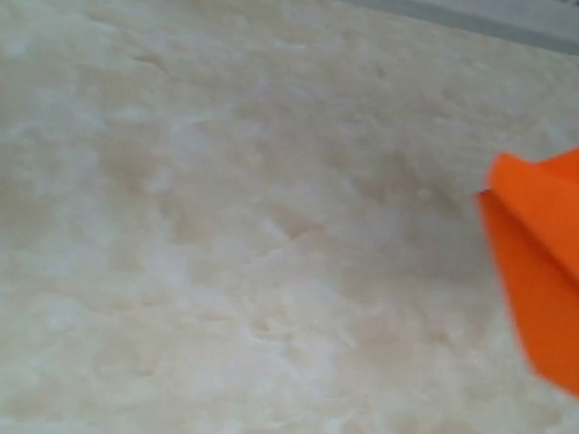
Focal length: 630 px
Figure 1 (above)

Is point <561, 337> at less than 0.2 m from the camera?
No.
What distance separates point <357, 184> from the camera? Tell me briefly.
It's 0.523 m away.
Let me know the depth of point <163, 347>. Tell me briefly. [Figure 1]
I'd say 0.387 m.
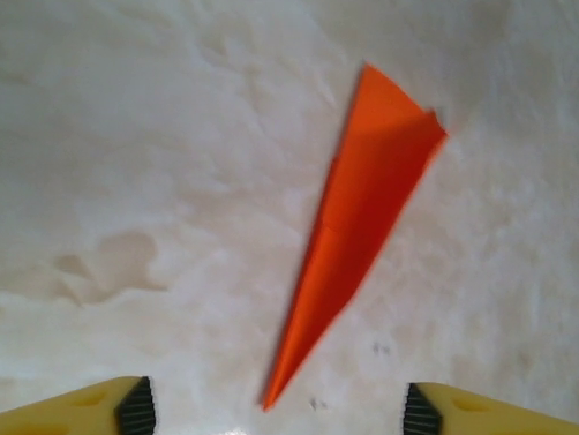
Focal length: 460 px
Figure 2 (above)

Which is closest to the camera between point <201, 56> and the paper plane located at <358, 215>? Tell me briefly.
point <201, 56>
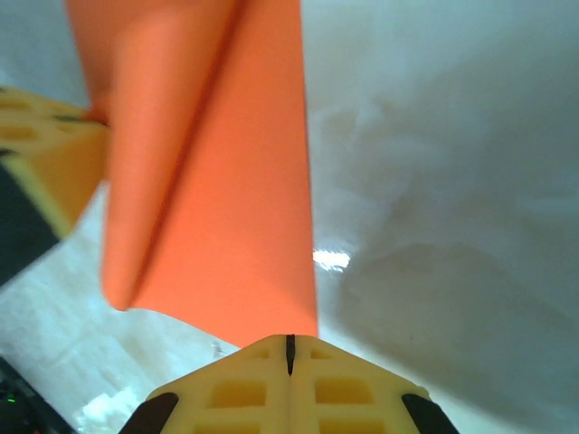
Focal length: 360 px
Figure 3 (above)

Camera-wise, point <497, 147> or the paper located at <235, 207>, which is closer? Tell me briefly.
It looks like point <497, 147> is nearer.
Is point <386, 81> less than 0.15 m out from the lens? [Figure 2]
No.
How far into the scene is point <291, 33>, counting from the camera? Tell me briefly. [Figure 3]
It's 0.081 m away.
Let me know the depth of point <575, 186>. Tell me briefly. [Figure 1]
Approximately 0.293 m.
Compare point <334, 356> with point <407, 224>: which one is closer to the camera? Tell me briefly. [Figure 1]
It looks like point <334, 356> is nearer.
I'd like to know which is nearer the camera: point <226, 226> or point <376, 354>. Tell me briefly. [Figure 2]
Point <226, 226> is nearer.
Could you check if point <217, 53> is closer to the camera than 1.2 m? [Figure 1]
Yes.
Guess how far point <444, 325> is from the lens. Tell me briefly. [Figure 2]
It's 0.303 m away.
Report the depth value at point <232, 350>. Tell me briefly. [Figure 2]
It's 0.207 m away.
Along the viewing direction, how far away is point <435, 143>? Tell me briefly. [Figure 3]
Roughly 0.070 m.
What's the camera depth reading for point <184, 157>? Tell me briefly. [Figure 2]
Its depth is about 0.199 m.
